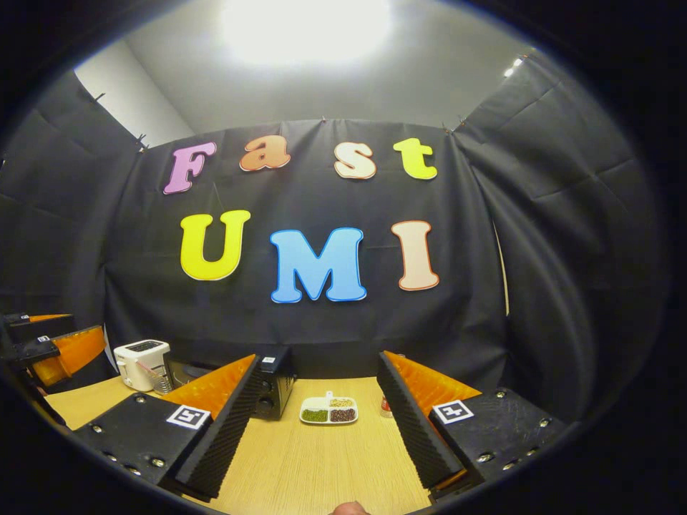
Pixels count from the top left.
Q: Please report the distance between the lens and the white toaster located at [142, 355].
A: ~43.5 cm
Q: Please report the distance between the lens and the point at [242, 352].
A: ~56.4 cm
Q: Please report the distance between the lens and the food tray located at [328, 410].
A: ~49.4 cm
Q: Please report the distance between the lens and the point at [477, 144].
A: ~82.6 cm
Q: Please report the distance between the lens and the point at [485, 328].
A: ~74.4 cm
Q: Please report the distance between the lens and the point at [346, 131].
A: ~96.7 cm
